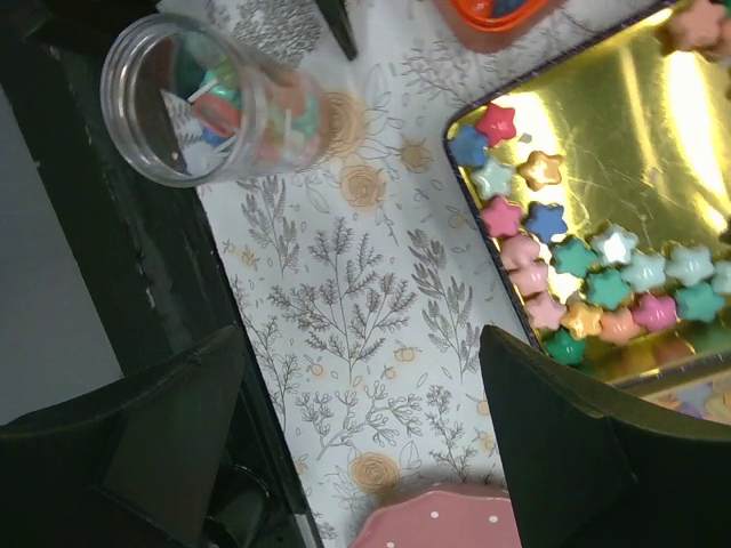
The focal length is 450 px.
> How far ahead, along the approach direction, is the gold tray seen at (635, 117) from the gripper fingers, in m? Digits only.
0.14
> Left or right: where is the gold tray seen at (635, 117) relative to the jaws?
right
